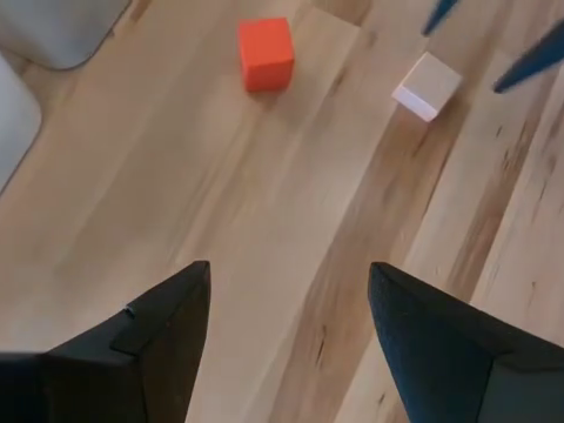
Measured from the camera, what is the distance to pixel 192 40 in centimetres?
25.2

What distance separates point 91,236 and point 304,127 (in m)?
0.147

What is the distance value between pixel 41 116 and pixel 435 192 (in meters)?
0.251

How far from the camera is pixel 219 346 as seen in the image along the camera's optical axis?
0.212 m

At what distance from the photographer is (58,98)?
0.770 feet

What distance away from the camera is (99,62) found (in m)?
0.243

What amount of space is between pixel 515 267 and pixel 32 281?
0.287 metres

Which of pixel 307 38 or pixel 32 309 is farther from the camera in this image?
pixel 307 38

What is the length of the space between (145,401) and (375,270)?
6.7 centimetres

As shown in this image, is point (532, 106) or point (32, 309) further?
point (532, 106)

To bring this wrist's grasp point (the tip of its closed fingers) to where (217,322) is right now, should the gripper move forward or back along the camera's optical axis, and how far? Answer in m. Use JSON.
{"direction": "forward", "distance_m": 0.105}

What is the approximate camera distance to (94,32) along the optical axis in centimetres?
23.2

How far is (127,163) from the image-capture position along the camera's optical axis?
9.05 inches

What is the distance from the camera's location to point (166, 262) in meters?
0.219

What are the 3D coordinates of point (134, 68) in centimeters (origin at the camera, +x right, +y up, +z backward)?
(-9.7, 9.4, -24.4)

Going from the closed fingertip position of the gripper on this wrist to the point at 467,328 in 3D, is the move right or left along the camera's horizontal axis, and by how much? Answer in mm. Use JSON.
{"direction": "right", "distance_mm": 29}

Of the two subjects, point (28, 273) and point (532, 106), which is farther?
point (532, 106)

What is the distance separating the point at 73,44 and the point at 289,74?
5.21 inches

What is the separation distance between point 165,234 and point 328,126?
12.3cm

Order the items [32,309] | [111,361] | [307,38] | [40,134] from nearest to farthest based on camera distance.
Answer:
[111,361] < [32,309] < [40,134] < [307,38]

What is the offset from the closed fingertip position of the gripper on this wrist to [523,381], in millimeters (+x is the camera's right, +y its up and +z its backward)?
(30, -4, 55)

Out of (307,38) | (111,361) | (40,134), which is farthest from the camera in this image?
(307,38)

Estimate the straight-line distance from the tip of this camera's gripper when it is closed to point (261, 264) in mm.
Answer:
116

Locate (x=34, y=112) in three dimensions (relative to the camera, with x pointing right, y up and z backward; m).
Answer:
(-0.150, 0.060, -0.221)

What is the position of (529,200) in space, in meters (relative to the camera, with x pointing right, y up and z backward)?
(0.156, 0.007, -0.248)

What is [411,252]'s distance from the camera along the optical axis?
0.768 ft

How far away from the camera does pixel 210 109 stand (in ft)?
0.797
